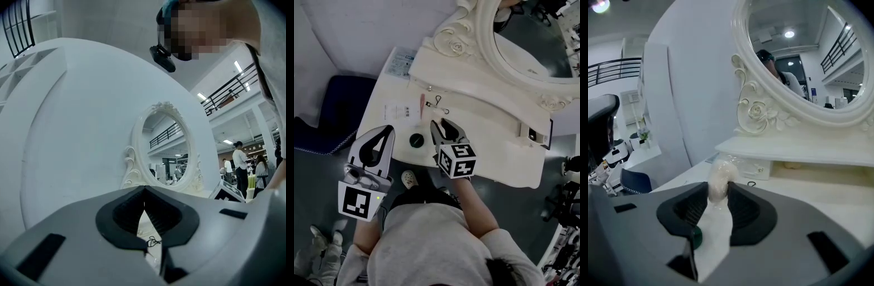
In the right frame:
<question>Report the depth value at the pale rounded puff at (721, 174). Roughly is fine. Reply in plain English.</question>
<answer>It's about 4 inches away.</answer>
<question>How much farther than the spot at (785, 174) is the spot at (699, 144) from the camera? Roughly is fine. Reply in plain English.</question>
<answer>Depth difference is 16 inches.</answer>
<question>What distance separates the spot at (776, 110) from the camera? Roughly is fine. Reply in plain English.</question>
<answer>Looks like 10 inches.</answer>
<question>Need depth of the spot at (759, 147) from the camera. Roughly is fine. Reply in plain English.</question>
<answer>It's roughly 10 inches from the lens.</answer>
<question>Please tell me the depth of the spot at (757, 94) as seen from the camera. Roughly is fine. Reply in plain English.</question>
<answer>About 10 inches.</answer>
